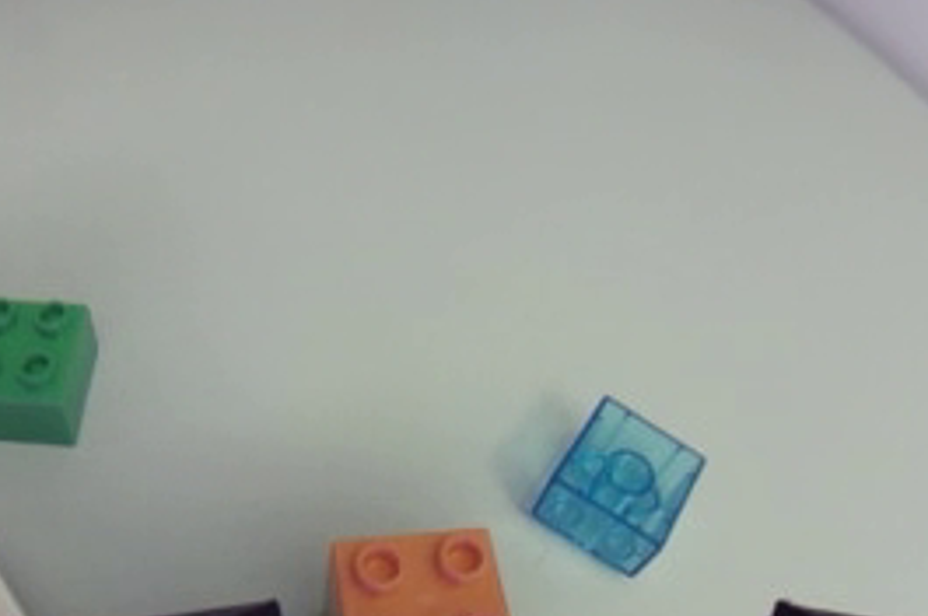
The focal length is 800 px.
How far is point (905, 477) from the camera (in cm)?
25.3
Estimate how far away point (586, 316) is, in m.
0.251
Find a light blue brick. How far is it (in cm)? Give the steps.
Pixel: (618, 491)
Edges: (582, 548), (657, 430)
Apparent size = sqrt((657 - 582)^2 + (548 - 430)^2) = 140 px
True size: about 3.5 cm
Distance = focal length * true size / apparent size = 800 * 3.5 / 140 = 20.0 cm
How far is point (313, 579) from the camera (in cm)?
17.9
